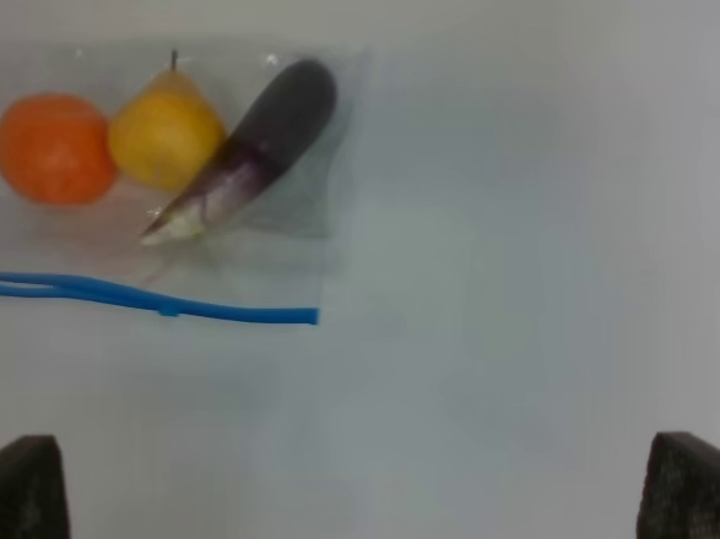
### What's the approach distance from the fingertips to the bag near column 304, row 208? I need it in cm.
38.5

### Which side of the fingers is the bag near column 304, row 208 on, and how far over? I need it in cm. Use signs: + is right.
-1.7

